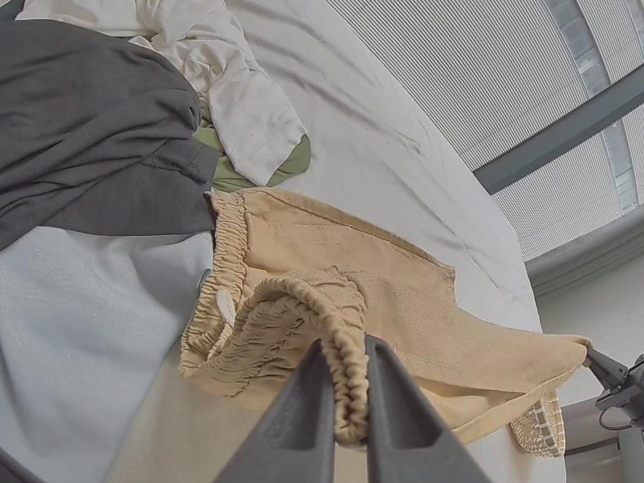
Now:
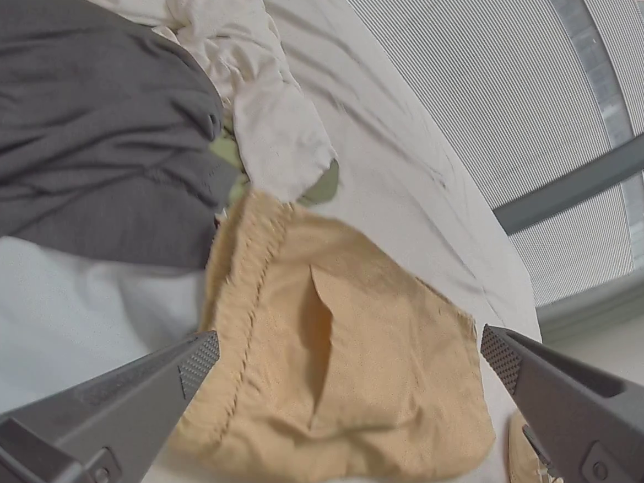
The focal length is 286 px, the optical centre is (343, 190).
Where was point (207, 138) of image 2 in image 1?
[190, 128]
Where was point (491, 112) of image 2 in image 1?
[462, 76]
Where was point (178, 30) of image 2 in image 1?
[151, 38]
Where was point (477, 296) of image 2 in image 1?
[458, 251]
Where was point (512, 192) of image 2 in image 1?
[494, 152]
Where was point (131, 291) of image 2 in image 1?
[142, 259]
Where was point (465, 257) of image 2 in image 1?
[443, 215]
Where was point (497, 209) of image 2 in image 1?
[478, 169]
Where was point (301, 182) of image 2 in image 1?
[276, 158]
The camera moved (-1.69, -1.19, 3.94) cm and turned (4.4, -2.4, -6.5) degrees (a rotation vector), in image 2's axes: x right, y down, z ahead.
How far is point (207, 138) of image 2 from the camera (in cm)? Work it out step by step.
Match in image 1: (190, 128)
Lens distortion: too large to triangulate
Depth by eye: about 18.9 cm
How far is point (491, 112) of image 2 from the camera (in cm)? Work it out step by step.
Match in image 1: (462, 76)
Lens distortion: too large to triangulate
Depth by eye: about 113.3 cm
